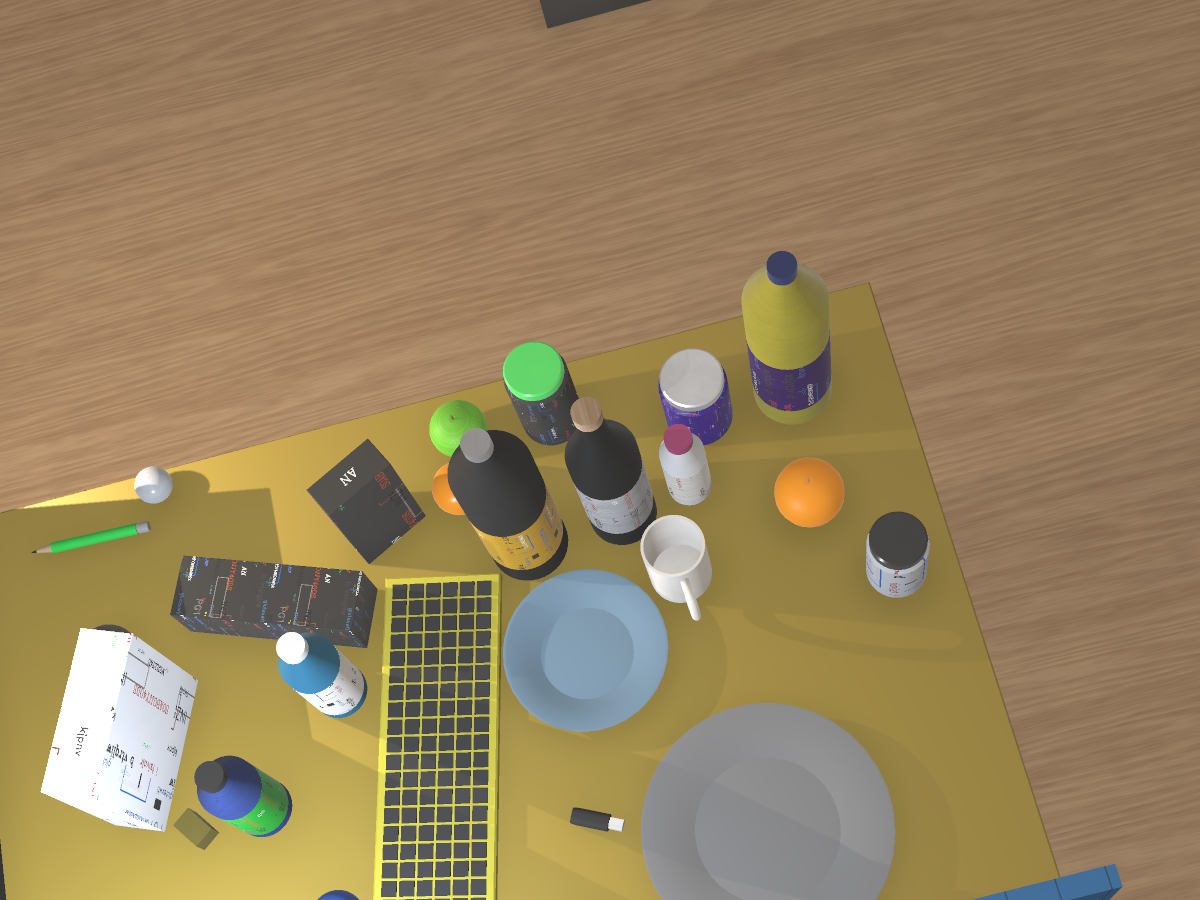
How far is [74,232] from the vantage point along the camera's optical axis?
301.4 cm

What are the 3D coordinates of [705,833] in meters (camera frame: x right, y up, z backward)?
(0.109, -0.398, -1.898)

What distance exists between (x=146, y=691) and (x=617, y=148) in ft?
4.481

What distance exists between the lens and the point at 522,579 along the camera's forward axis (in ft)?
6.643

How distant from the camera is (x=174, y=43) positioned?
10.250 ft

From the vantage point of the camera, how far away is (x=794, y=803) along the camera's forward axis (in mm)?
1897

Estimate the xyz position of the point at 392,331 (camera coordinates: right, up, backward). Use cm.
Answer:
(-32.6, 18.6, -287.1)

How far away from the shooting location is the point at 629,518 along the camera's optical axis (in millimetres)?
1953

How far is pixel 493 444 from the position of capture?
5.804 ft

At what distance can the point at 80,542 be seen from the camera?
6.897ft

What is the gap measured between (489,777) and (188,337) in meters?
1.233

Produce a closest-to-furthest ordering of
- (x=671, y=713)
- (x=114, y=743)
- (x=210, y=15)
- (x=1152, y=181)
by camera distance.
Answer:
(x=114, y=743) < (x=671, y=713) < (x=1152, y=181) < (x=210, y=15)

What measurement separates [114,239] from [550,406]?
130.0cm

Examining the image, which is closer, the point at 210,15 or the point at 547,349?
the point at 547,349

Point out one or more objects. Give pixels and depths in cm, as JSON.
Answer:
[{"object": "box", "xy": [120, 731], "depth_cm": 184.3}, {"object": "bottle", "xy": [321, 673], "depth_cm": 186.9}]

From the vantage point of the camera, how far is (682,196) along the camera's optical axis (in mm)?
2889

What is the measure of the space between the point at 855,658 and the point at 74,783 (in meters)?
0.810

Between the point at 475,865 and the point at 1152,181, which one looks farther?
the point at 1152,181
